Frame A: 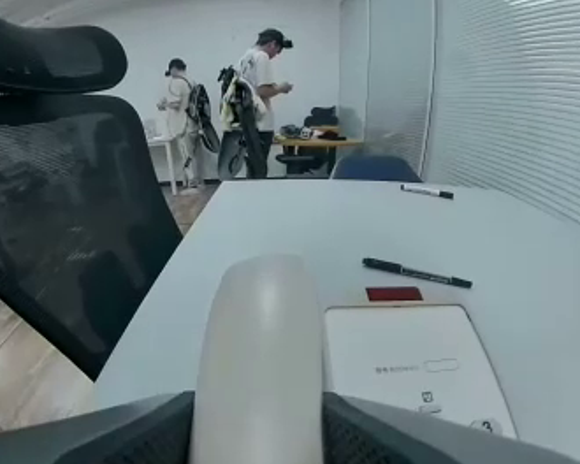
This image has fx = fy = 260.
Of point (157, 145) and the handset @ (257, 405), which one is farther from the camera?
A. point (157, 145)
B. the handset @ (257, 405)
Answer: A
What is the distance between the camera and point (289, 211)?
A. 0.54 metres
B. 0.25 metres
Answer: A
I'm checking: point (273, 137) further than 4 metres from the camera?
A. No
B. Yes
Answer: A
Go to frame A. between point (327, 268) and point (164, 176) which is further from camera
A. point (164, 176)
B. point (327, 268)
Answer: A
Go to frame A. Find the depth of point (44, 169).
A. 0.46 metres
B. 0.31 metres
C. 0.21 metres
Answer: B
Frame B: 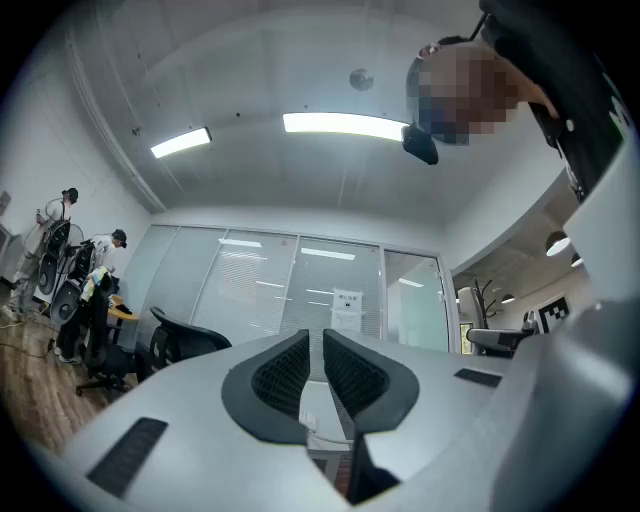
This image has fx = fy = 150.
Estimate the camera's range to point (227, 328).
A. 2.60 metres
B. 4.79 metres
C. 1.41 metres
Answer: C
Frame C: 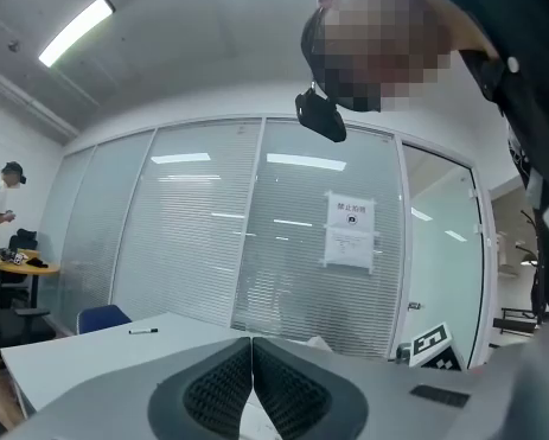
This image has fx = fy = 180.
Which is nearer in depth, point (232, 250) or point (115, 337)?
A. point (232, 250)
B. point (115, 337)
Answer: B
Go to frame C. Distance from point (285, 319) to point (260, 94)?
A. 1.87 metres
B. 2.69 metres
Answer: A
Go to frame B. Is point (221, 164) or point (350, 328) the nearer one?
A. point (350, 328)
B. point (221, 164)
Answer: A
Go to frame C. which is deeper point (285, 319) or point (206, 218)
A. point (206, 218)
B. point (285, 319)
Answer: A
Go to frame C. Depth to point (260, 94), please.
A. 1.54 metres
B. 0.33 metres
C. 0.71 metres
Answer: A
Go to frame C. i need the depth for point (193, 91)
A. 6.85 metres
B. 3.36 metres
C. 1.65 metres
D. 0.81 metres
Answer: C
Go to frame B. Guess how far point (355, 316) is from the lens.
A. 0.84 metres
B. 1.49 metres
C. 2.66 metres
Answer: B
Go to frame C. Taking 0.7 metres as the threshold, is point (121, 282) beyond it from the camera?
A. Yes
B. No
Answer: A
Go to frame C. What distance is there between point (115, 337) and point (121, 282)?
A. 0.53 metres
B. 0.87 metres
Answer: B
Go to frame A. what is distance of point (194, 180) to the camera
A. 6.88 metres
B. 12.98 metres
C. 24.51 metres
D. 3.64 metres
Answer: D
